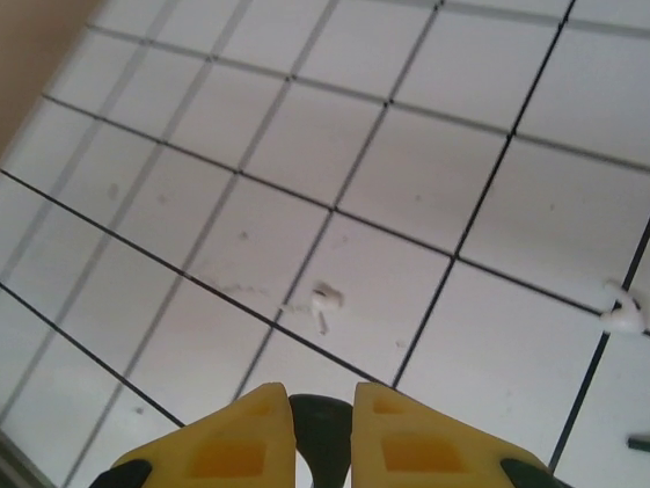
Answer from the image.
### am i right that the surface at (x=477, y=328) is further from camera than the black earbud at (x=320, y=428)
yes

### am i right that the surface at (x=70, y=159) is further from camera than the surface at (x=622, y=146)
yes

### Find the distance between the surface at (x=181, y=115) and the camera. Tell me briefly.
Approximately 0.446 metres.

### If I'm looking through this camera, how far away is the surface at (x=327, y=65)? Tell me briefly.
It's about 0.406 metres away.

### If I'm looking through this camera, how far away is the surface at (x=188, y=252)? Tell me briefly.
0.392 metres from the camera.

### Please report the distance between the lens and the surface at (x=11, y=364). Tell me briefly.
Maybe 0.418 metres.

